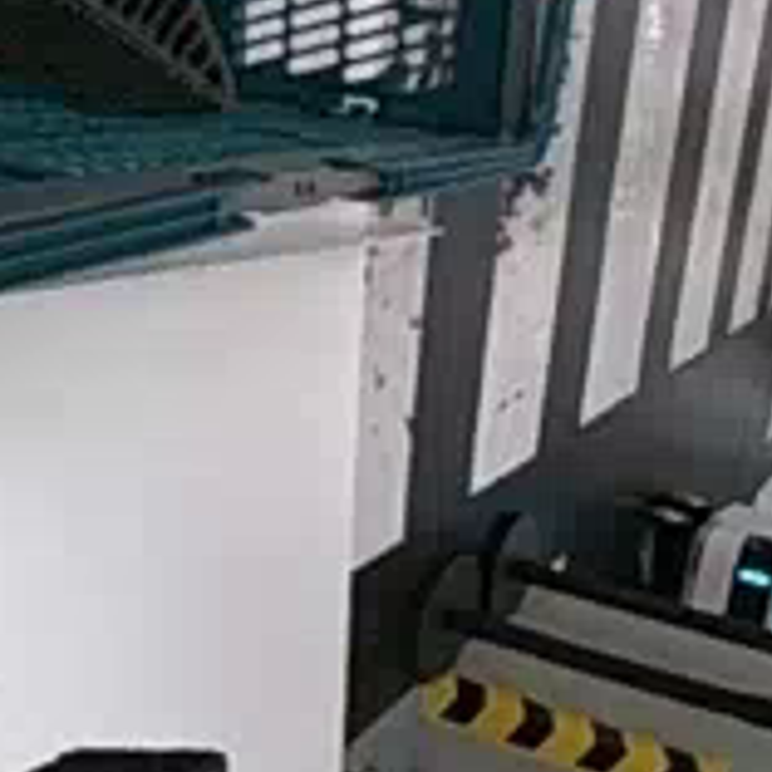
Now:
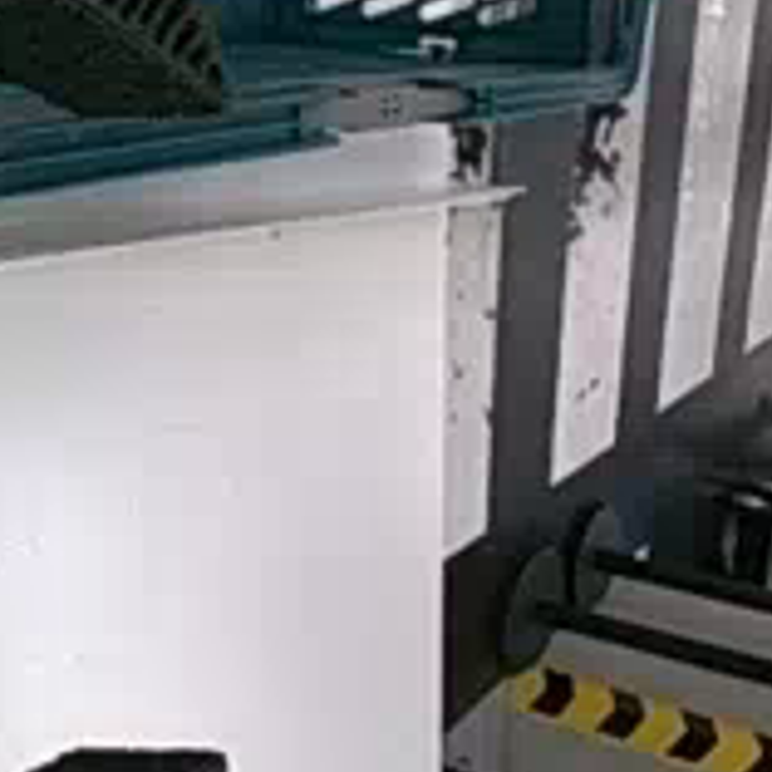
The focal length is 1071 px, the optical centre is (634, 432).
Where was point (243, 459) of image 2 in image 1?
[154, 488]
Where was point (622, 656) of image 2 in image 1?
[534, 667]
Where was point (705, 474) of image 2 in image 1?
[626, 488]
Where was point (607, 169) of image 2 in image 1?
[538, 184]
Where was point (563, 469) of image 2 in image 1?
[482, 479]
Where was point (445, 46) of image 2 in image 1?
[366, 106]
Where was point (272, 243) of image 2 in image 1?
[192, 281]
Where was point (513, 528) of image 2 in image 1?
[430, 537]
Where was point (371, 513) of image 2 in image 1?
[280, 538]
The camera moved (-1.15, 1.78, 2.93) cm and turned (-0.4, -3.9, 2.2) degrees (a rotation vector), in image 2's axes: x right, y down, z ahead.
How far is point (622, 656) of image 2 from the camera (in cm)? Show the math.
Same point in image 1: (534, 667)
Lens distortion: small
Without the rotation = (534, 667) rotated by (0.4, 3.9, -2.2) degrees = (616, 661)
Shift in x = 616 - 622 = -6 px, too small to triangulate
Depth ≈ 278.6 cm
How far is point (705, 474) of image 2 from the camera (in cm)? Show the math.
Same point in image 1: (626, 488)
Lens distortion: small
Without the rotation = (626, 488) rotated by (0.4, 3.9, -2.2) degrees = (701, 479)
Shift in y = 479 - 474 = 5 px, too small to triangulate
Depth ≈ 403.4 cm
